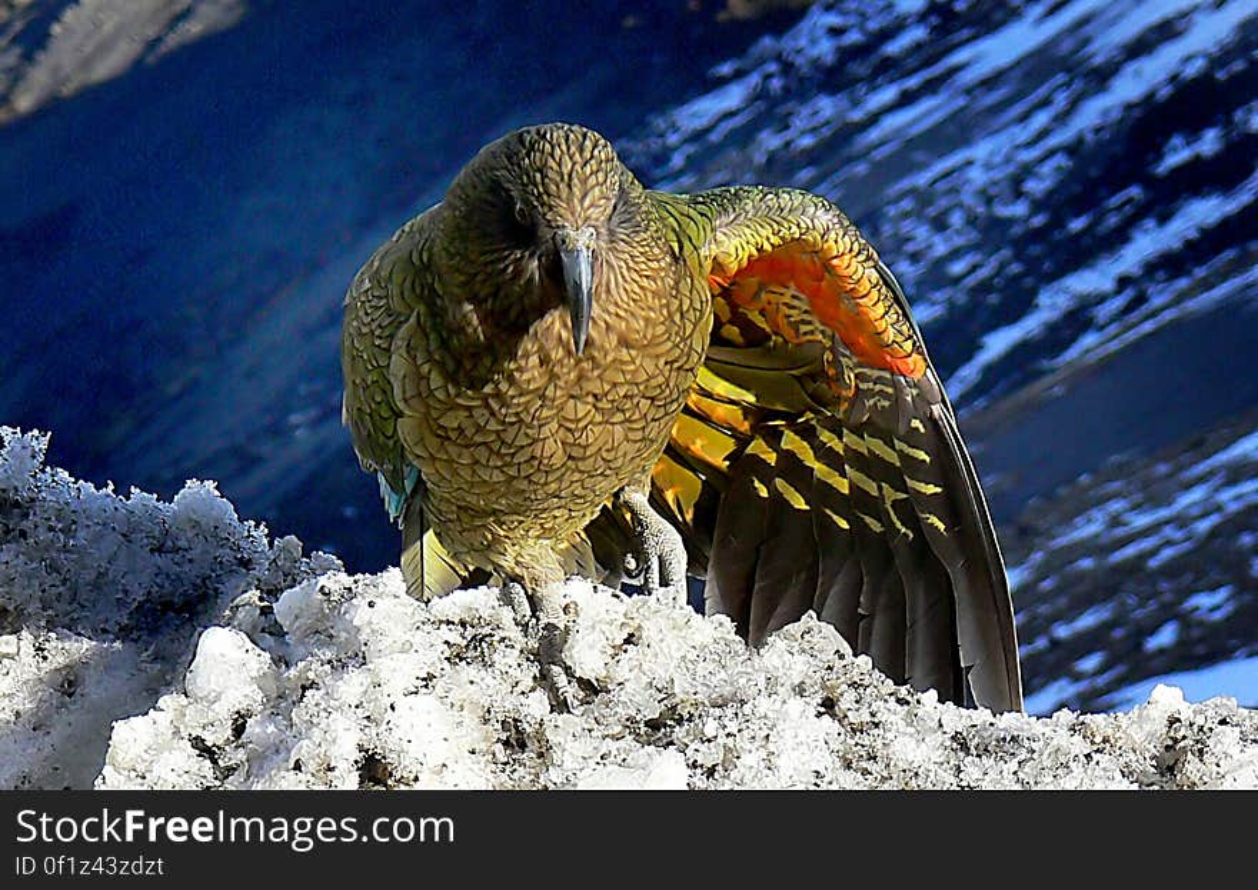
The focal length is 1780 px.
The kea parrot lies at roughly 0.899 m from the camera.
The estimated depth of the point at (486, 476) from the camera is 0.877 m.
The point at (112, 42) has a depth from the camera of 1.187 m.
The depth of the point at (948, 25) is 1.226 m.
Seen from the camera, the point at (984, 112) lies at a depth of 1.214 m.
